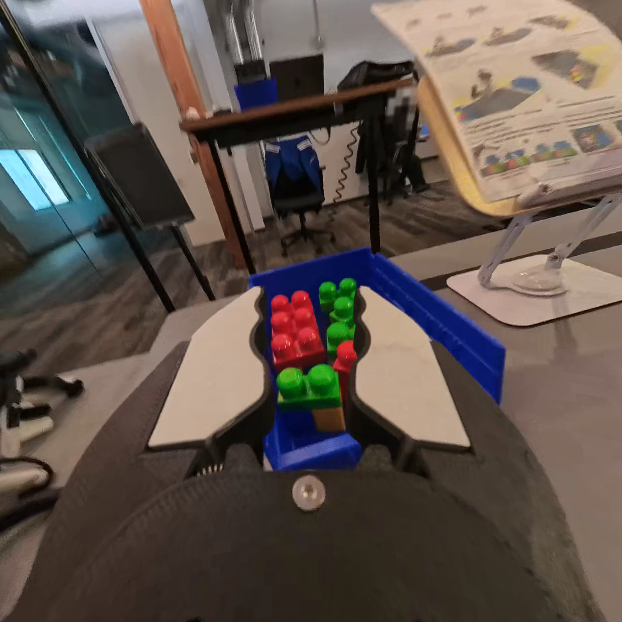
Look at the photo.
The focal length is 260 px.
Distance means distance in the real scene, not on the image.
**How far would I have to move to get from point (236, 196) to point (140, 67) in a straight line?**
5.1 ft

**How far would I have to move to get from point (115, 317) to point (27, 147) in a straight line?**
13.7 ft

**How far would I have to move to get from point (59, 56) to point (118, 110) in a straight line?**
2.6 ft

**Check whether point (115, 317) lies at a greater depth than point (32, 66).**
yes

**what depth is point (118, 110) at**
11.8 ft

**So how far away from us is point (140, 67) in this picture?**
9.4 ft

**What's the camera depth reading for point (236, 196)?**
12.0 ft

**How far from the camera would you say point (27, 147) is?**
13.5 ft

